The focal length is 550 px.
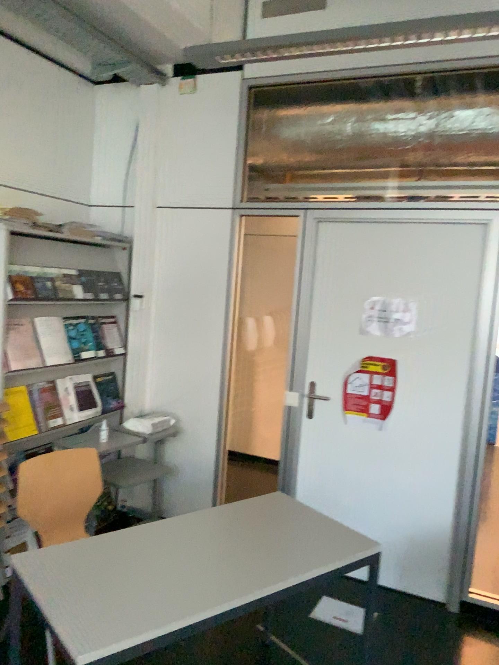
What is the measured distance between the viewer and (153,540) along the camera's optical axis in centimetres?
202

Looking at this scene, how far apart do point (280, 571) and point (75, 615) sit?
0.68 metres

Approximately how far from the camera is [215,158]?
3.46 m

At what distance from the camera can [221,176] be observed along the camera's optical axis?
11.3 ft

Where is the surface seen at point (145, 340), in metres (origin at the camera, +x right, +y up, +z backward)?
(-0.69, -0.10, -3.70)

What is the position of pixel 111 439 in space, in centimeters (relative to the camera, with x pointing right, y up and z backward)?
(-80, -67, -324)

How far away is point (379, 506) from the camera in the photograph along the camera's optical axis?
3.17 meters

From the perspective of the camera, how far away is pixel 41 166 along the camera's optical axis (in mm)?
3426

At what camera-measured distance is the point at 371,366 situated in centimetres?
315

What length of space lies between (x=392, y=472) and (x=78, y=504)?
171 centimetres

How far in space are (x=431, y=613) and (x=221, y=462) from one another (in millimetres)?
1472

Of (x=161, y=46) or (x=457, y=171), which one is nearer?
(x=161, y=46)

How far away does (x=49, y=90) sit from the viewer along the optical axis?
11.3ft

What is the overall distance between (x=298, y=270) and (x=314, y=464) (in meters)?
1.17

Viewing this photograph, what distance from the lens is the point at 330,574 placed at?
6.45ft

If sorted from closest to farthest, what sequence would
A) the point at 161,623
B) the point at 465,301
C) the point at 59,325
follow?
1. the point at 161,623
2. the point at 465,301
3. the point at 59,325

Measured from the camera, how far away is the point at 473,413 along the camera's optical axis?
2.93 m

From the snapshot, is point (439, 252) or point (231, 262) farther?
point (231, 262)

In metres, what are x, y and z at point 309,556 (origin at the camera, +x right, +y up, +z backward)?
(0.22, -0.84, -2.00)

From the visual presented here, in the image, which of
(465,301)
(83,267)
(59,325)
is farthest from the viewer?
(83,267)

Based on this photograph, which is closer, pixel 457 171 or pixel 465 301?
pixel 465 301

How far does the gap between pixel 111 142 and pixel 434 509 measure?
3.08 metres

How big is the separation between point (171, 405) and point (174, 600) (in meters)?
2.05
